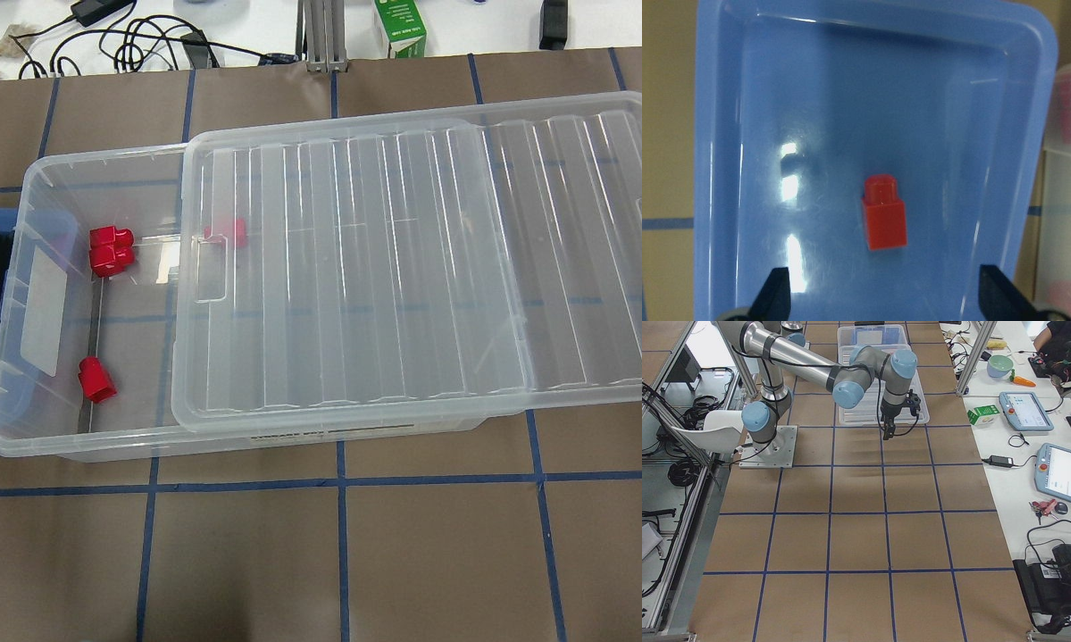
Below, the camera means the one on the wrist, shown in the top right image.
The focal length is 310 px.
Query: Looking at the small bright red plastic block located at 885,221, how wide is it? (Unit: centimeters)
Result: 3.3 centimeters, roughly.
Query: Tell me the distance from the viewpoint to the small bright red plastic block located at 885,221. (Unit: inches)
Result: I'd estimate 10.1 inches.
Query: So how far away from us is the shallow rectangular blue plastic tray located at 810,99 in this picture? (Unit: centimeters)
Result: Approximately 26.9 centimeters.
